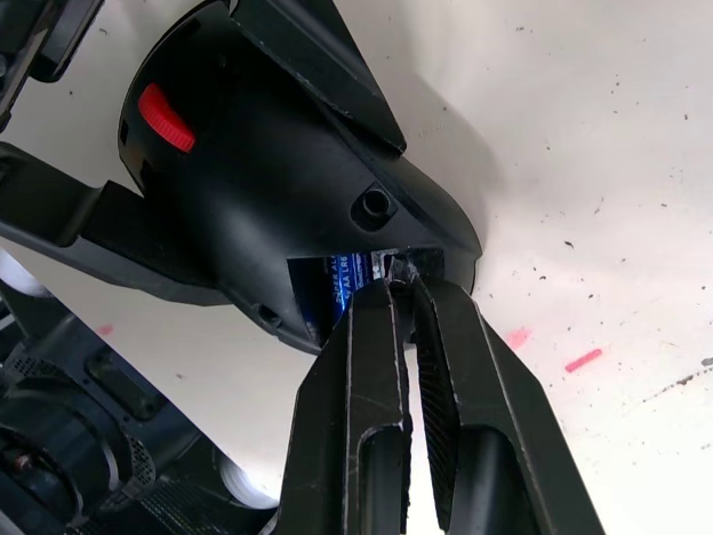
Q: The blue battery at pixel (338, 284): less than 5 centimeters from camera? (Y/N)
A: N
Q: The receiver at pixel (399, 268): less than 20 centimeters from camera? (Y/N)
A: Y
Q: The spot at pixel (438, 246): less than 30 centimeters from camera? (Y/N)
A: Y
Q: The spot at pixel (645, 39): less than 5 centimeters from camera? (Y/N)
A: N
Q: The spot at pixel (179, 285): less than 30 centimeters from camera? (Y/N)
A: Y
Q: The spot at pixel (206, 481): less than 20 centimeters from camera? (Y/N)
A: N
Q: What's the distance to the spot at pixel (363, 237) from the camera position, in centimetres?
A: 10.5 centimeters
